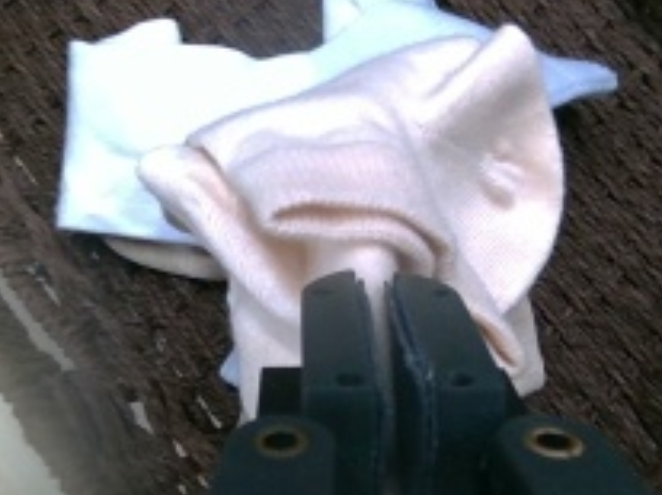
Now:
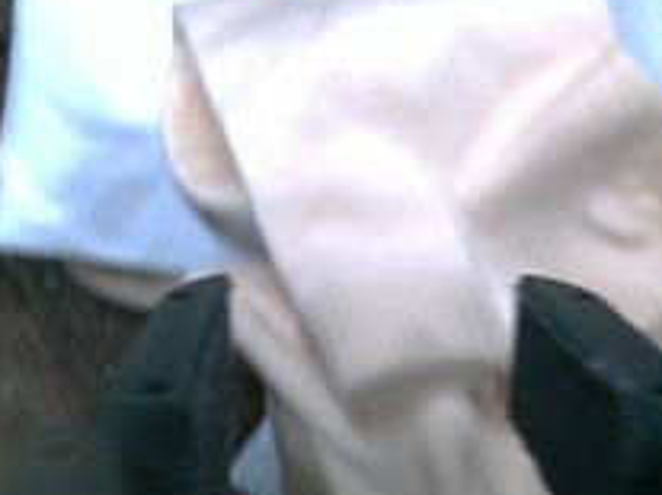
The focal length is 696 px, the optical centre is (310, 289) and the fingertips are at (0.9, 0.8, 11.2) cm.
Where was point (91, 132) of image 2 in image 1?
[124, 154]
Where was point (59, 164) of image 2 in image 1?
[103, 176]
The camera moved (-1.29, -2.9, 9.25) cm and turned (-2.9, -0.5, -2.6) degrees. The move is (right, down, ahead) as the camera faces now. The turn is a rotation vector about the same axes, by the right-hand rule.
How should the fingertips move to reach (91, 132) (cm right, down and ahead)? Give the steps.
Same point in image 1: (124, 154)
Lens distortion: small
Without the rotation = (124, 154) rotated by (2.9, 0.5, 2.6) degrees = (136, 109)
Disparity in x = 136 - 91 = 45 px
Pixels from centre = 136 - 310 = -174 px
Depth = (focal length * move right - pixels from centre * move ahead) / disparity = (696 * (-1.29) - (-174) * 9.25) / 45 = (-897.84 - (-1609.5)) / 45 = 711.66 / 45 = 15.8 cm
Right of the camera = (x - centre x) * depth / focal length = (91 - 310) * 15.8 / 696 = -5.0 cm
Down from the camera = (y - centre y) * depth / focal length = (132 - 289) * 15.8 / 696 = -3.6 cm
From the fingertips = (right, down, depth) - fingertips = (-5.0, -3.6, 15.8) - (0.9, 0.8, 11.2) = (-5.9, -4.4, 4.6) cm
Between the fingers? no
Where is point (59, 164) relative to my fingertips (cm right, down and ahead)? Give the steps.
Same point in image 1: (103, 176)
Lens distortion: small
Without the rotation = (103, 176) rotated by (2.9, 0.5, 2.6) degrees = (114, 131)
Disparity in x = 114 - 59 = 55 px
Pixels from centre = 114 - 310 = -196 px
Depth = (focal length * move right - pixels from centre * move ahead) / disparity = (696 * (-1.29) - (-196) * 9.25) / 55 = (-897.84 - (-1813)) / 55 = 915.16 / 55 = 16.6 cm
Right of the camera = (x - centre x) * depth / focal length = (59 - 310) * 16.6 / 696 = -6.0 cm
Down from the camera = (y - centre y) * depth / focal length = (164 - 289) * 16.6 / 696 = -3.0 cm
From the fingertips = (right, down, depth) - fingertips = (-6.0, -3.0, 16.6) - (0.9, 0.8, 11.2) = (-6.9, -3.8, 5.4) cm
Between the fingers? no
